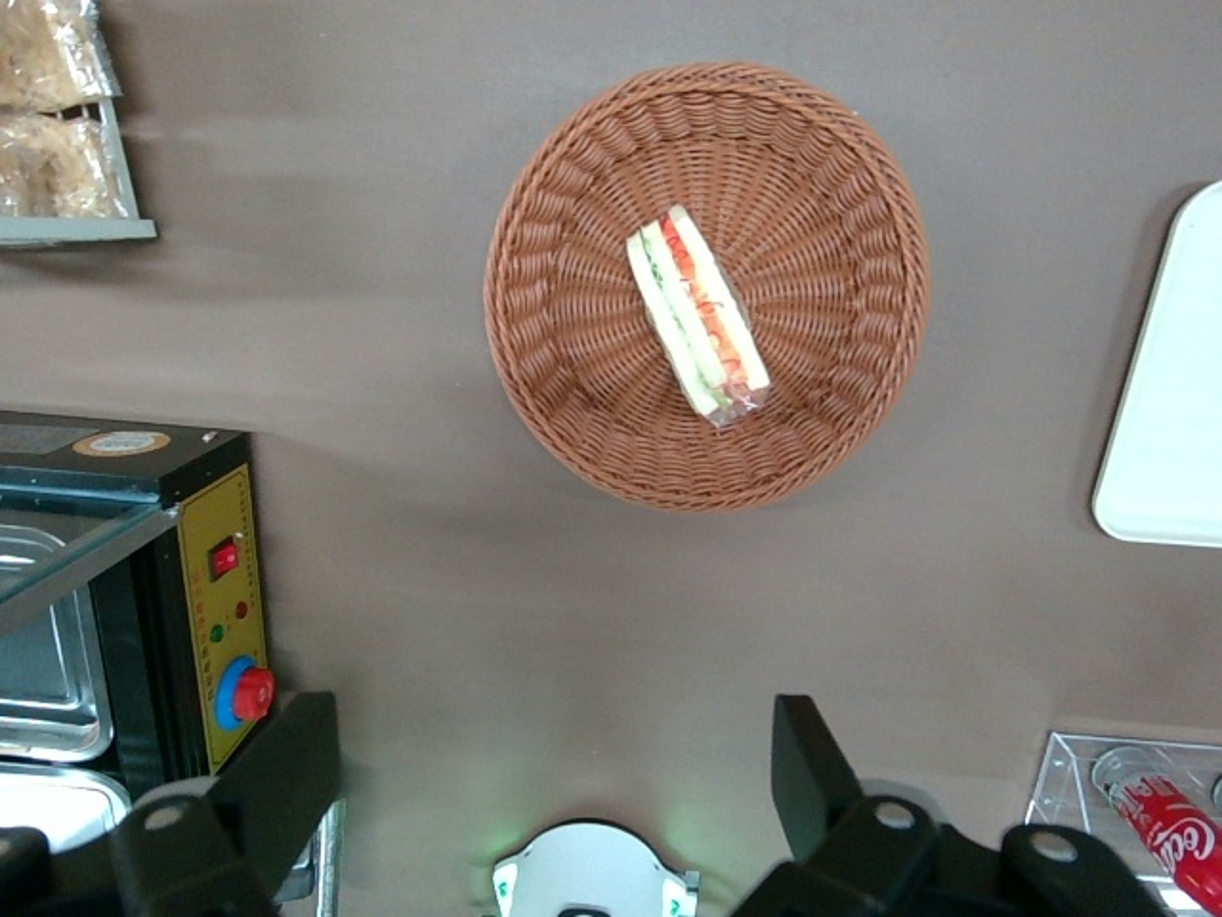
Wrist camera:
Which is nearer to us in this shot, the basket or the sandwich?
The nearer one is the sandwich.
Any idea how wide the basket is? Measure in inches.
Close to 11.4 inches.
